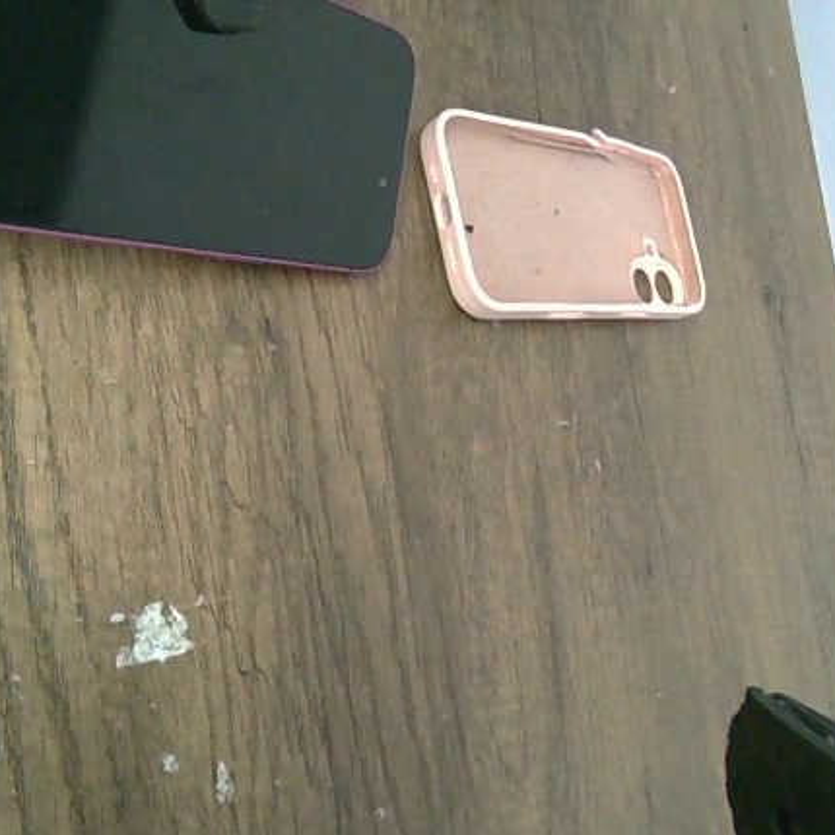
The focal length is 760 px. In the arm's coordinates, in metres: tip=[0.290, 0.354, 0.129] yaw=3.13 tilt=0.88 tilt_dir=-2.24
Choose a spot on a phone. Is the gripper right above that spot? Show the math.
Phone: at (123, 127)
Spot straight below the gripper: (100, 689)
Gap right in the image ≈ -0.016 m (as if seen from straight overhead; perspective puts the point's pixel right of the landing spot)
Gap up in the image ≈ 0.130 m
Image right, in the arm's axes = (cos(yaw), sin(yaw)) = (cos(3.13), sin(3.13)) = (-1.000, 0.012)
Image up, in the arm's axes = (-sin(yaw), cos(yaw)) = (-0.012, -1.000)
Move = gap right · image right + gap up · image up = -0.016 · (-1.000, 0.012) + 0.130 · (-0.012, -1.000) = (0.014, -0.130) m
Target = tip + move = (0.290, 0.354) + (0.014, -0.130) = (0.304, 0.224) m
Distance to move = √(0.014² + (-0.130)²) = 0.131 m
Lined up (within 0.02 m)? 0.131 ≥ 0.02, so no
